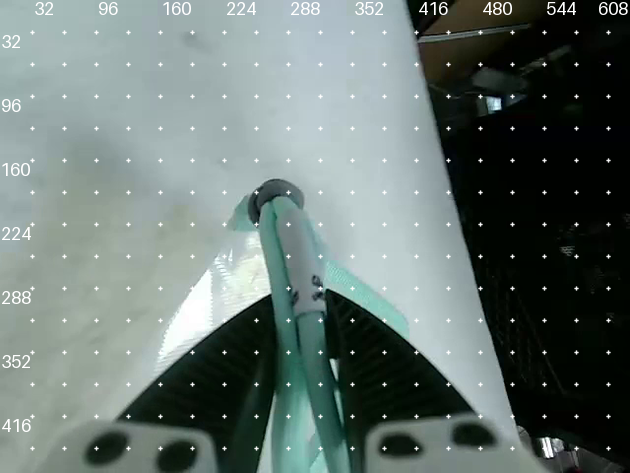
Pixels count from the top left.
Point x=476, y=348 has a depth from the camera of 41.7cm.
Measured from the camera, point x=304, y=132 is 34.0cm away.
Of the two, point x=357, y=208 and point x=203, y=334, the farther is point x=357, y=208.
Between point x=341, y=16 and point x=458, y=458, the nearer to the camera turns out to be point x=458, y=458.
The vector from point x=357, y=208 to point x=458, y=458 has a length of 29.3cm.
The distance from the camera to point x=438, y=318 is 39.5cm.
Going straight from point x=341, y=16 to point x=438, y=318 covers 27.0cm.
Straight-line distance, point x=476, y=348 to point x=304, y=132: 25.4cm.
